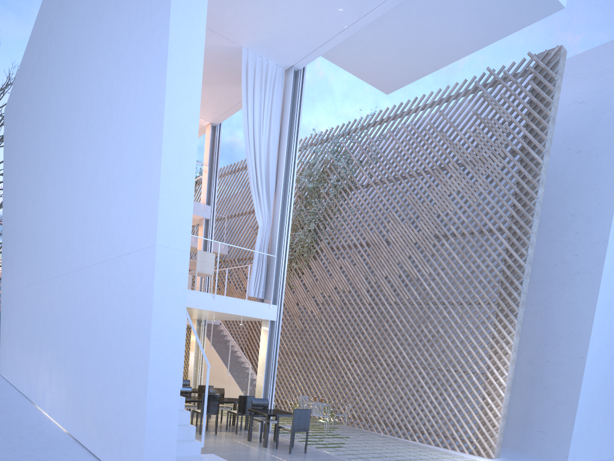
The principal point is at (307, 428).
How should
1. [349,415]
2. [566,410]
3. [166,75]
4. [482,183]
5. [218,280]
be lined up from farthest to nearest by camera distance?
[218,280]
[349,415]
[566,410]
[482,183]
[166,75]

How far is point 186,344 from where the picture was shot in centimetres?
1005

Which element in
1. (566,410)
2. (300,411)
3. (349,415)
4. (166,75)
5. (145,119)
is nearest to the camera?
(166,75)

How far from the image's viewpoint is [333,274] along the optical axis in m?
7.05

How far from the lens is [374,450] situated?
5.12 m

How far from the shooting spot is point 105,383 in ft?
11.2

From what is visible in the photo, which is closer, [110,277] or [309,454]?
[110,277]

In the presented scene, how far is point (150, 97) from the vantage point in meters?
2.70

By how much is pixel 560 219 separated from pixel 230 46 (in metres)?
4.05

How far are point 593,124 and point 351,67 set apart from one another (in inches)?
109

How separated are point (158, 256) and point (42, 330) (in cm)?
339

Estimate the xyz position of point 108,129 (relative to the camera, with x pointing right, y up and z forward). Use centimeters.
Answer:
(-134, 202, 333)

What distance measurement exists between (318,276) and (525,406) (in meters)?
3.42

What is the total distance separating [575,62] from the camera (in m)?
5.65

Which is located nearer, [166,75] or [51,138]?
[166,75]

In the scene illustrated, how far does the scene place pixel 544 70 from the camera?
16.4ft

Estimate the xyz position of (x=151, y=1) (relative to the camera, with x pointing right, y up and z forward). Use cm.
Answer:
(-85, 232, 268)

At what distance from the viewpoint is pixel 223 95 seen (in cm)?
566

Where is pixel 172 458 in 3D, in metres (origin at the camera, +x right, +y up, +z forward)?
(-0.79, -0.18, 2.90)

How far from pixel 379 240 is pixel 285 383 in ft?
8.66

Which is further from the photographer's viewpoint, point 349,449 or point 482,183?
point 482,183

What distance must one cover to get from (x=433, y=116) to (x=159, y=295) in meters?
4.96

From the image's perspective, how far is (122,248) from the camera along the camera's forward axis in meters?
3.09
